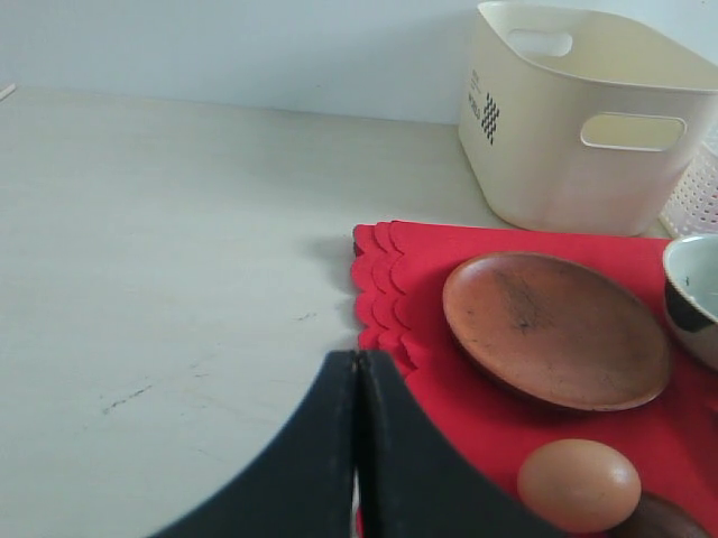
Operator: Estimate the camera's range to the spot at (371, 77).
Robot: 63.0cm
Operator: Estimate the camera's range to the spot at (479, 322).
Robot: 36.8cm
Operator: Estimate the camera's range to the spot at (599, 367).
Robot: 35.0cm
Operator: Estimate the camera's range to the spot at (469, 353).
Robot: 33.4cm
